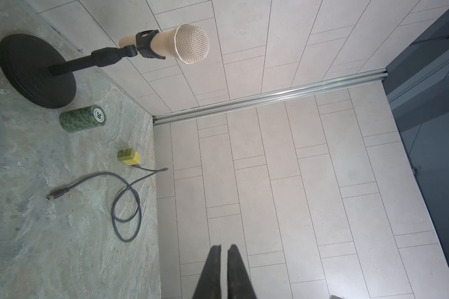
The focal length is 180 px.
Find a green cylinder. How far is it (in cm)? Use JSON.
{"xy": [82, 118], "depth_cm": 33.3}
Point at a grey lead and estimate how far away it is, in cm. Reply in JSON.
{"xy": [104, 172], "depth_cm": 42.1}
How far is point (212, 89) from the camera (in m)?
0.657
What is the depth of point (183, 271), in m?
0.648
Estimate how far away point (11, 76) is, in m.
0.268
